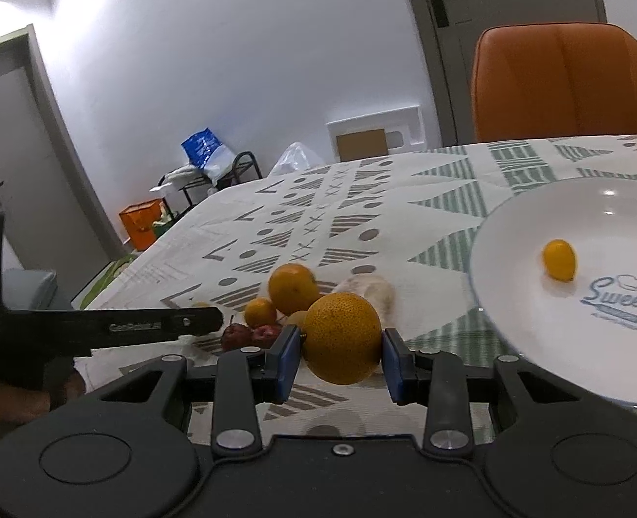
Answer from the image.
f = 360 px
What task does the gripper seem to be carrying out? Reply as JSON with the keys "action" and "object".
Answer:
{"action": "picking up", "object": "round orange fruit"}
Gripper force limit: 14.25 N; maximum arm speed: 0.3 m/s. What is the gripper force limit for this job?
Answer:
The gripper force limit is 14.25 N.
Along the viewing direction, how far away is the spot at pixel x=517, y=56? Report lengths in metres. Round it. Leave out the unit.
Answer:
0.54
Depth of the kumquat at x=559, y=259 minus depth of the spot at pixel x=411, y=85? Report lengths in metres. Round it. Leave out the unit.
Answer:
-1.29
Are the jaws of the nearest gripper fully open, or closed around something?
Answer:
Closed around something
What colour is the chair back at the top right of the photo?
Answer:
Brownish orange
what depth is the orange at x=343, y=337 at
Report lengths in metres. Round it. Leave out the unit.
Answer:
0.13
